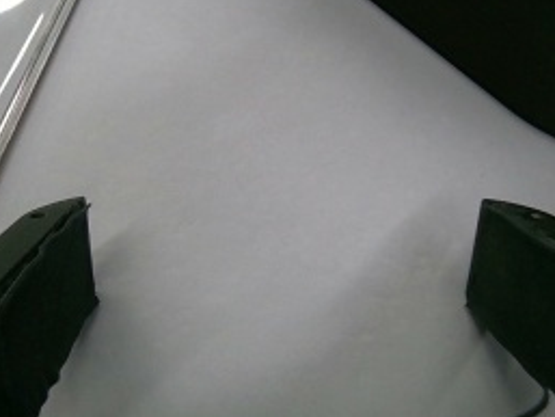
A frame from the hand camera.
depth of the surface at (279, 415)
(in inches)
3.7
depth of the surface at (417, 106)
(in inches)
4.9
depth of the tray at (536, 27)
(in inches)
4.1
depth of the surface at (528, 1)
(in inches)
4.0
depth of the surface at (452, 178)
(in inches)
4.6
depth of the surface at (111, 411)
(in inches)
3.6
